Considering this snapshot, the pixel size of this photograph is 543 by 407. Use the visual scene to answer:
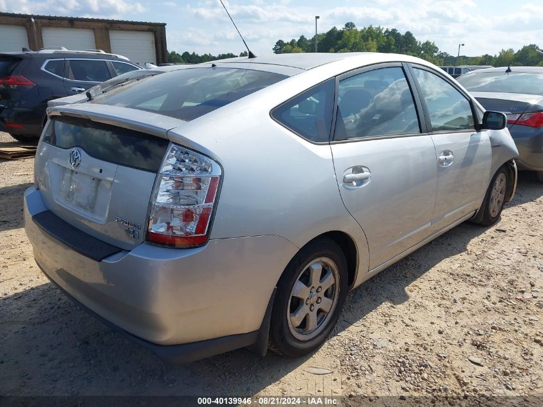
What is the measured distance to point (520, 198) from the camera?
5.69m

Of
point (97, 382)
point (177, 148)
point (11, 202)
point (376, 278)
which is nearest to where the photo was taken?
point (177, 148)

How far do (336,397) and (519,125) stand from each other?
4.97 meters

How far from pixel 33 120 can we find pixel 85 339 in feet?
19.0

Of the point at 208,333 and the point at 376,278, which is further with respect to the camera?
the point at 376,278

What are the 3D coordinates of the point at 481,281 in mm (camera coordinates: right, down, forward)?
(1683, 624, 3468)

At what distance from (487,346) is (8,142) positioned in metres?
9.83

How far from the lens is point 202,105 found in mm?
2259

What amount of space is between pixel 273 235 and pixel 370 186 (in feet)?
2.68

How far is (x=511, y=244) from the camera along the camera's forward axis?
419cm

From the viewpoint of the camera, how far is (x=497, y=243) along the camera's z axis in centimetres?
422

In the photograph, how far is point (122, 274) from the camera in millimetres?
1905

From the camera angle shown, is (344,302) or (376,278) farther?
(376,278)

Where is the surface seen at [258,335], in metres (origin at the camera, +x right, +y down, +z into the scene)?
(-0.07, 0.67, 2.20)

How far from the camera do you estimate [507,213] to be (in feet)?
16.7

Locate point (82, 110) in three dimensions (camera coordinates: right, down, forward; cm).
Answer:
(-102, -50, 233)

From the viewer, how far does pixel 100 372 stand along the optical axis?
7.93 ft

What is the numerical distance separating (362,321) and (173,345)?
1436 millimetres

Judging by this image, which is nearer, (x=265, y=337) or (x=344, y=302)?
(x=265, y=337)

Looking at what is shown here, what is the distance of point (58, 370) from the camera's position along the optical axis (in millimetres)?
2421

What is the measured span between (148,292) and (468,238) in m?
3.52

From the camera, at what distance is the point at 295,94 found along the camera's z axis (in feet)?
7.74

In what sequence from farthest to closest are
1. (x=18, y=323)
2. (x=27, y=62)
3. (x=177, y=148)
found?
(x=27, y=62)
(x=18, y=323)
(x=177, y=148)
